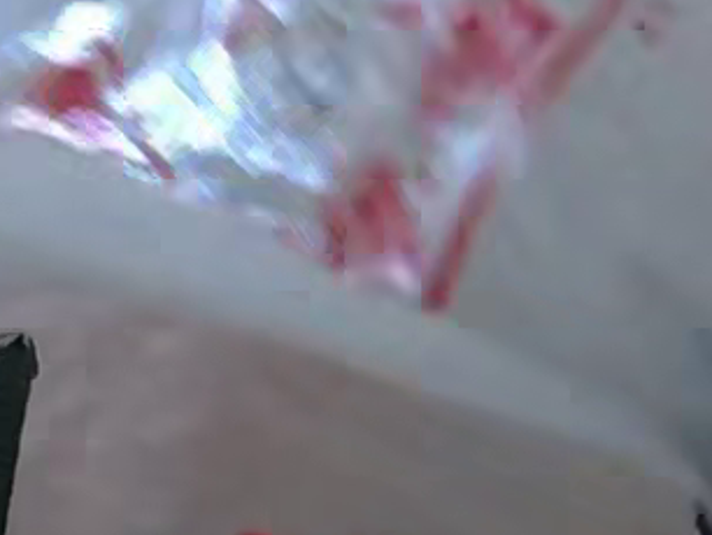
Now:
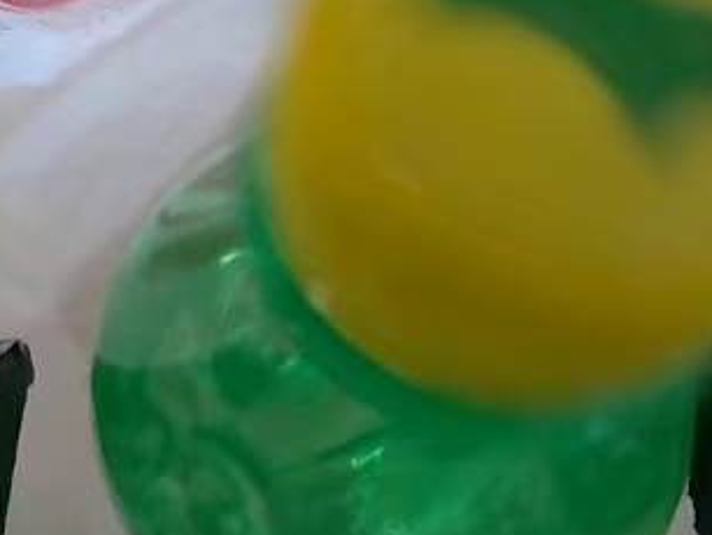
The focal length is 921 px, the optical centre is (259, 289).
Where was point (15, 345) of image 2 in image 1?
on the gripper
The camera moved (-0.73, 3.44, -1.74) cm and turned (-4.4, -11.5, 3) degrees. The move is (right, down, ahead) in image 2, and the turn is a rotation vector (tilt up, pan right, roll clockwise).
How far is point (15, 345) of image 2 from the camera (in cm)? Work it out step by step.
In image 1: it moves with the camera, so can't triangulate
Estimated depth ≈ 9.0 cm
